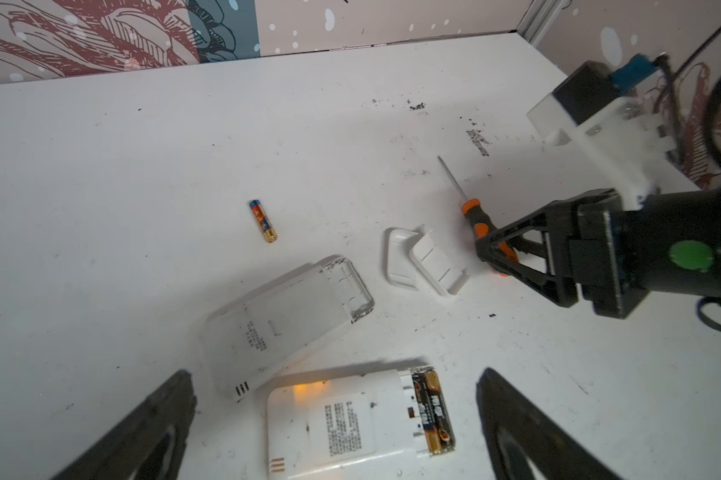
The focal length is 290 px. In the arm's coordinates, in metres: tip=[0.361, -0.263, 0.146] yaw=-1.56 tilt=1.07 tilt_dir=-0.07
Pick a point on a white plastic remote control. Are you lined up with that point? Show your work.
White plastic remote control: pixel (333, 429)
Spot straight below the gripper: (303, 407)
Gap right in the image: about 0.020 m
Gap up in the image: about -0.011 m
Image right, in the arm's axes = (cos(yaw), sin(yaw)) = (cos(-1.56), sin(-1.56)) = (0.011, -1.000)
Image up, in the arm's axes = (-sin(yaw), cos(yaw)) = (1.000, 0.011)
Move = gap right * image right + gap up * image up = 0.020 * (0.011, -1.000) + (-0.011) * (1.000, 0.011) = (-0.011, -0.020) m
Target = tip + move = (0.361, -0.263) + (-0.011, -0.020) = (0.350, -0.283) m
Length of the move = sqrt((-0.011)^2 + (-0.020)^2) = 0.023 m
Lined up (within 0.02 m)? 0.023 >= 0.02, so no
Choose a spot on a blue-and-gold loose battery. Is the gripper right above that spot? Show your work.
Blue-and-gold loose battery: pixel (263, 220)
Spot straight below the gripper: (303, 407)
Gap right in the image: about -0.044 m
Gap up in the image: about 0.136 m
Image right, in the arm's axes = (cos(yaw), sin(yaw)) = (cos(-1.56), sin(-1.56)) = (0.011, -1.000)
Image up, in the arm's axes = (-sin(yaw), cos(yaw)) = (1.000, 0.011)
Move = gap right * image right + gap up * image up = -0.044 * (0.011, -1.000) + 0.136 * (1.000, 0.011) = (0.136, 0.045) m
Target = tip + move = (0.361, -0.263) + (0.136, 0.045) = (0.497, -0.218) m
Length of the move = sqrt(0.136^2 + 0.045^2) = 0.143 m
Lined up (within 0.02 m)? 0.143 >= 0.02, so no
